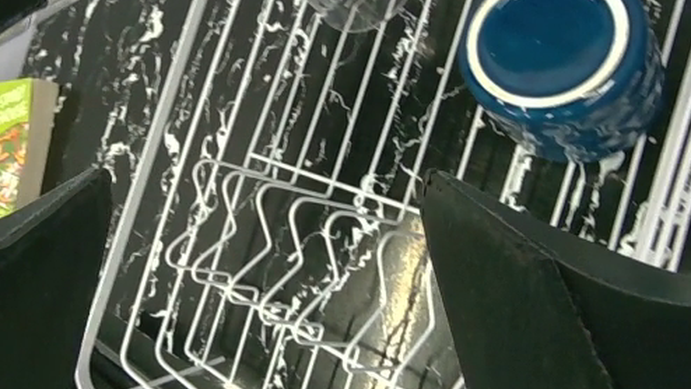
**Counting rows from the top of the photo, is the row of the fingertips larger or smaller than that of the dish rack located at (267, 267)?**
Smaller

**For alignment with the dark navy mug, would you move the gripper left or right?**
Right

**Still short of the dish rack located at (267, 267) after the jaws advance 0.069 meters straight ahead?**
Yes

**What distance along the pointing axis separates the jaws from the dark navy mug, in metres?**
0.101 meters

